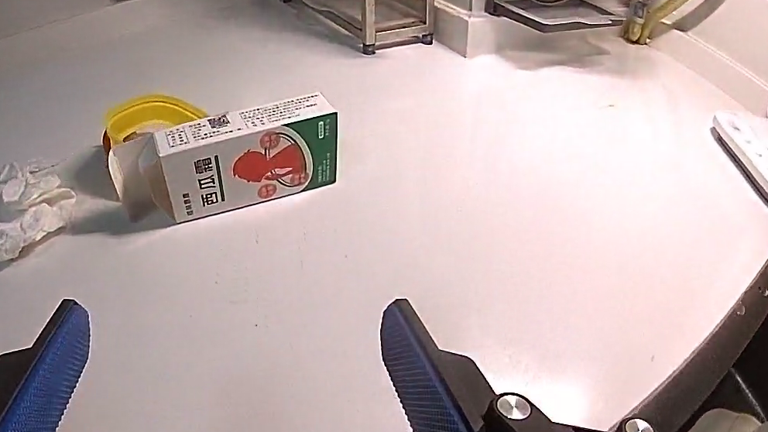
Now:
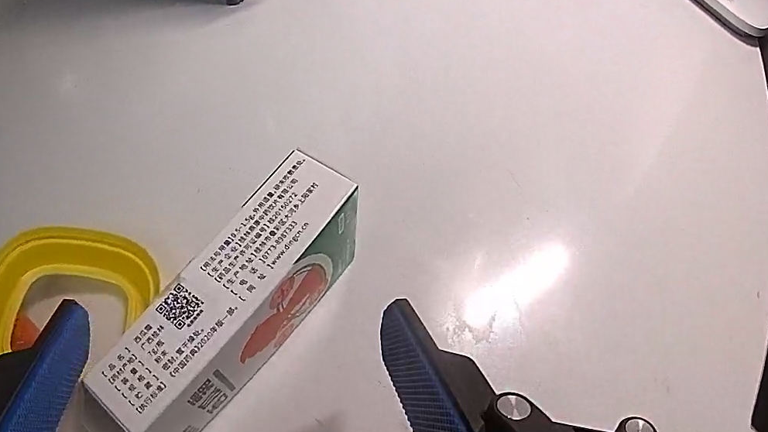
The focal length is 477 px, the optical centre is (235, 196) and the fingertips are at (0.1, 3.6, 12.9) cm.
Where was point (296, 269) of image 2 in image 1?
[282, 131]
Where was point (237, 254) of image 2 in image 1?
[259, 114]
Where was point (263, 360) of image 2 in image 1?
[250, 198]
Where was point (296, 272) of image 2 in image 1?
[281, 134]
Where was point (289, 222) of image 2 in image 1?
[292, 111]
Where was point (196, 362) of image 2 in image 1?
[209, 141]
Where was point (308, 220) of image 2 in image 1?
[301, 112]
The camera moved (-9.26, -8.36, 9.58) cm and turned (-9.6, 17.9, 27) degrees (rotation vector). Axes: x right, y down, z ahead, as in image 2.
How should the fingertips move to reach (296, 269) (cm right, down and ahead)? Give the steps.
Match in image 1: (282, 131)
Lens distortion: small
With the camera's turn undone = (282, 131) rotated by (9.6, -17.9, -27) degrees = (78, 67)
Parallax in x = 78 - 296 = -218 px
Pixels from centre = 78 - 235 = -157 px
Depth = (focal length × move right - pixels from centre × move ahead) / parallax = (477 × (-9.26) - (-157) × 9.58) / (-218) = (-4417.02 - (-1504.06)) / (-218) = -2912.96 / (-218) = 13.4 cm
Right of the camera = (x - centre x) × depth / focal length = (296 - 235) × 13.4 / 477 = 1.7 cm
Down from the camera = (y - centre y) × depth / focal length = (269 - 196) × 13.4 / 477 = 2.1 cm
Offset = (right, down, depth) - fingertips = (1.7, 2.1, 13.4) - (0.1, 3.6, 12.9) = (1.6, -1.5, 0.5) cm
Is that point where the fingertips would close? maybe
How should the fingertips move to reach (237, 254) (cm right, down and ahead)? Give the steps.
Match in image 1: (259, 114)
Lens distortion: small
With the camera's turn undone = (259, 114) rotated by (9.6, -17.9, -27) degrees = (45, 59)
Parallax in y = 59 - 254 = -195 px
Pixels from centre = 59 - 196 = -137 px
Depth = (focal length × move down - pixels from centre × move ahead) / parallax = (477 × (-8.36) - (-137) × 9.58) / (-195) = (-3987.72 - (-1312.46)) / (-195) = -2675.26 / (-195) = 13.7 cm
Right of the camera = (x - centre x) × depth / focal length = (237 - 235) × 13.7 / 477 = 0.1 cm
Down from the camera = (y - centre y) × depth / focal length = (254 - 196) × 13.7 / 477 = 1.7 cm
Offset = (right, down, depth) - fingertips = (0.1, 1.7, 13.7) - (0.1, 3.6, 12.9) = (0.0, -1.9, 0.8) cm
Is that point where the fingertips would close? maybe
